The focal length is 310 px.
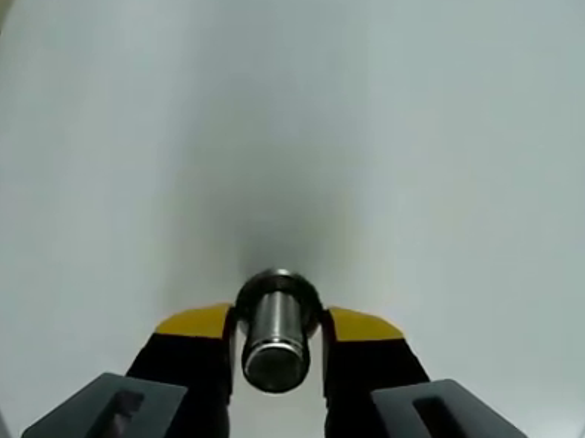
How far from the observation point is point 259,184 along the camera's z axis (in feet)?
0.467

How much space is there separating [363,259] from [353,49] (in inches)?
4.14

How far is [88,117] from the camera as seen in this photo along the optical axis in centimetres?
13.8

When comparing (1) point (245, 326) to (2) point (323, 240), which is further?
(2) point (323, 240)

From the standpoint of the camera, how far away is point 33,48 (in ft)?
0.439

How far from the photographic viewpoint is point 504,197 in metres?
0.148

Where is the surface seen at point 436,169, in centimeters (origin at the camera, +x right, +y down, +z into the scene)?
(7.3, -2.3, 14.6)

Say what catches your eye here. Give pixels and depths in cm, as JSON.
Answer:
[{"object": "large bolt", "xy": [279, 330], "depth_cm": 8.9}]

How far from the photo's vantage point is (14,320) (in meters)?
0.138

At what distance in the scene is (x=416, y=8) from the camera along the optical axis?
0.472 feet

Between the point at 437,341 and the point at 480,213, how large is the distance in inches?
2.78

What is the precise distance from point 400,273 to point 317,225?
1.87 inches

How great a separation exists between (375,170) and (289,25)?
87mm

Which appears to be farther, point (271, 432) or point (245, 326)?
point (271, 432)

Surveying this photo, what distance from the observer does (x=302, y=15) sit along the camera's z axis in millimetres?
141

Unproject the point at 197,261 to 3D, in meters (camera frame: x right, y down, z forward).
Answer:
(-0.044, 0.020, 0.142)

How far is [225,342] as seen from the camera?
8.3 centimetres
